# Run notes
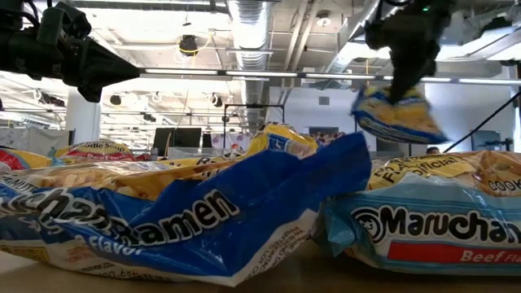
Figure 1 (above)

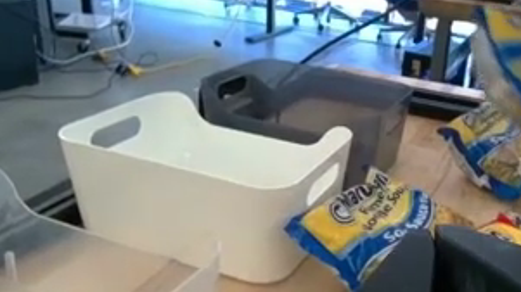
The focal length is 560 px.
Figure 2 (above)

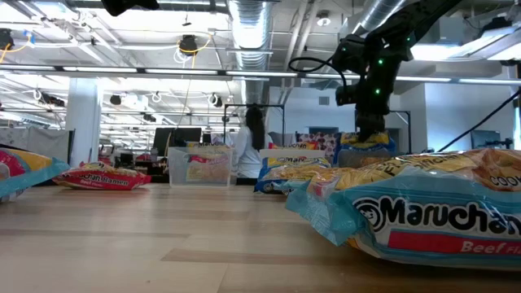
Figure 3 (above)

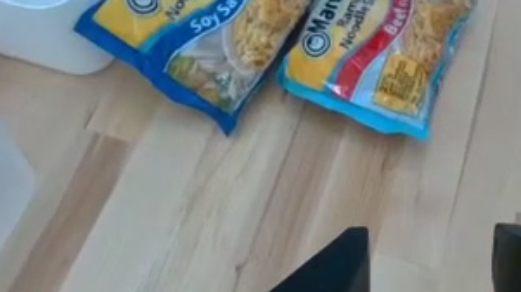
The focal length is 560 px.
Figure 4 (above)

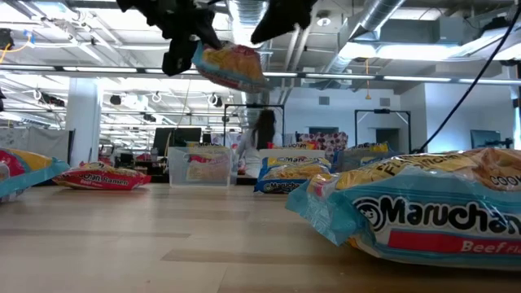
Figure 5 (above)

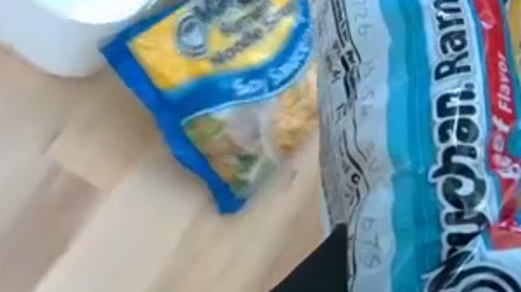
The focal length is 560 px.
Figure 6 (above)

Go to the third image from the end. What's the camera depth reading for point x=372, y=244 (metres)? Around 0.36 m
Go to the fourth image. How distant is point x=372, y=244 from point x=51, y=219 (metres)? Around 0.20 m
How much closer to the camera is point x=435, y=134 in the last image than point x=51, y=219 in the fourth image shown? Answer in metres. 0.31 m
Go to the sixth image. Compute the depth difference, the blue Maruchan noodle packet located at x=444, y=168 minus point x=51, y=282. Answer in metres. Around -0.22 m
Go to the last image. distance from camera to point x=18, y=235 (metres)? Around 0.30 m
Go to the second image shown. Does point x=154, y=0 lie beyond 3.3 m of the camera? Yes
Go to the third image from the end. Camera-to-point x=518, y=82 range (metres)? Around 0.41 m
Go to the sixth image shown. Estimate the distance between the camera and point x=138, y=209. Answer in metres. Around 0.32 m
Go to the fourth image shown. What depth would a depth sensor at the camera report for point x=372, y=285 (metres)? Around 0.35 m
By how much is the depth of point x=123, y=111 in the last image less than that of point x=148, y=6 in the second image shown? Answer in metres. 4.80 m
